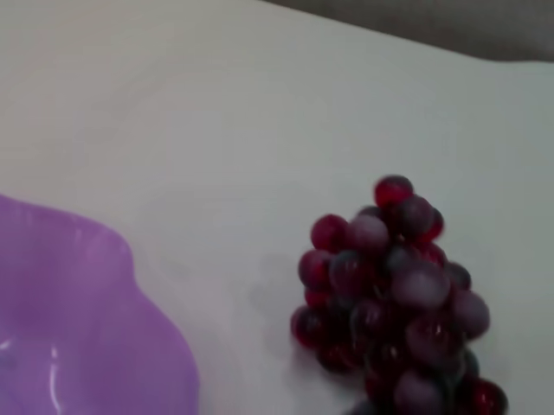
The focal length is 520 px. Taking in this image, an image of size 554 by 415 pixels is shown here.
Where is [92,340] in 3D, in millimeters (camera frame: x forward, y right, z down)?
(212, -76, 53)

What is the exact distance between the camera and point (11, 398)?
0.718ft

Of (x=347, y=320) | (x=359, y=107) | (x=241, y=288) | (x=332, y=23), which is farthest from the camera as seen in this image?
(x=332, y=23)

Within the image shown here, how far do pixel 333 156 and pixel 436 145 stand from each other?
0.072 m

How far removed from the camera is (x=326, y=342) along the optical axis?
0.730 feet

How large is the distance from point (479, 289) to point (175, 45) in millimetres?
302

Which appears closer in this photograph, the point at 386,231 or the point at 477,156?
the point at 386,231

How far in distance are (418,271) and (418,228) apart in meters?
0.031

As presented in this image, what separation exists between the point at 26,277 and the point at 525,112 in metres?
0.343

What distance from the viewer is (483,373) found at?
0.243 m

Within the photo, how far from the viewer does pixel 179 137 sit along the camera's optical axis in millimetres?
352

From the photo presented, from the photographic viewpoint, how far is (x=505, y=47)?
448mm

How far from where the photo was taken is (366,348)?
195 mm

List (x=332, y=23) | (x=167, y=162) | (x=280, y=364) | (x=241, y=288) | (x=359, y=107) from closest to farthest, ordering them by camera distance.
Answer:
(x=280, y=364), (x=241, y=288), (x=167, y=162), (x=359, y=107), (x=332, y=23)

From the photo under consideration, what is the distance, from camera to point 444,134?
36.6cm

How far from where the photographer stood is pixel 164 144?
346mm

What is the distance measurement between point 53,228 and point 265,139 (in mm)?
169

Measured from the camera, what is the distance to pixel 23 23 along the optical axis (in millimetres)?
445

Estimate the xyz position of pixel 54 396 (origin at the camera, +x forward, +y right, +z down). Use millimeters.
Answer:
(216, -93, 77)

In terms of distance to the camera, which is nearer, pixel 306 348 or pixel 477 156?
pixel 306 348

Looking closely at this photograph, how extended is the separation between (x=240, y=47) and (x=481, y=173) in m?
0.218

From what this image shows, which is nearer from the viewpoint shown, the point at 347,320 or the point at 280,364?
the point at 347,320

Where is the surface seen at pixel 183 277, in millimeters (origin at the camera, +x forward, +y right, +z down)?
(272, -51, 36)
